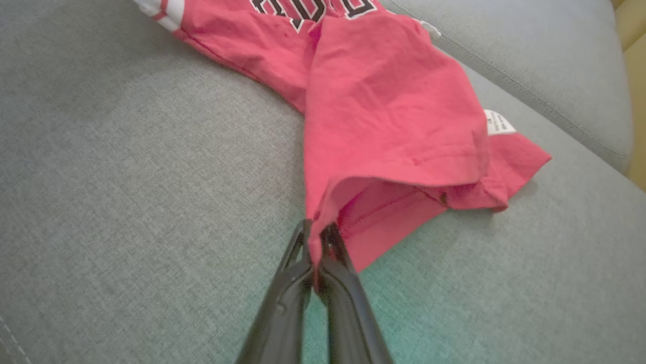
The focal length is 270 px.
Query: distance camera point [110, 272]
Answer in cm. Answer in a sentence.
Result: Relative to the camera, point [110, 272] sits at a depth of 12.6 cm.
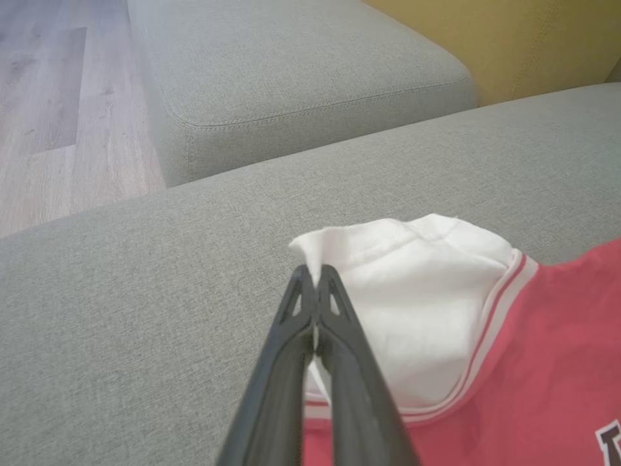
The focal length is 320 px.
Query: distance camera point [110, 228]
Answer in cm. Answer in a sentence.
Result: Relative to the camera, point [110, 228] sits at a depth of 25.5 cm.
